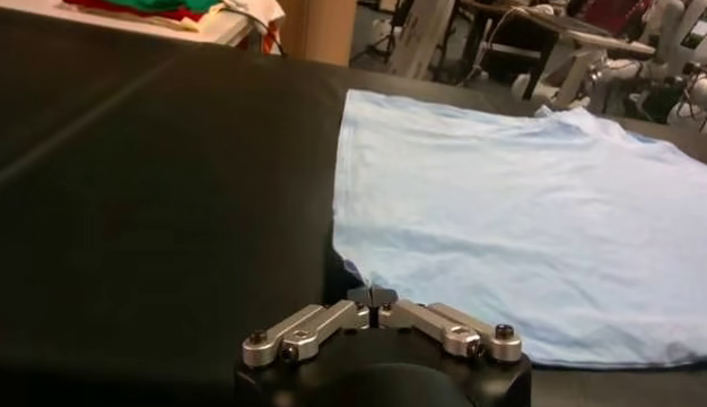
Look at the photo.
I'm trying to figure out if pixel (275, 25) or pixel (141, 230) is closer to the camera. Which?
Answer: pixel (141, 230)
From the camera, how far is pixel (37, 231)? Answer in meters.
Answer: 0.269 m
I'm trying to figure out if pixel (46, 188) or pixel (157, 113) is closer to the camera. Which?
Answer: pixel (46, 188)
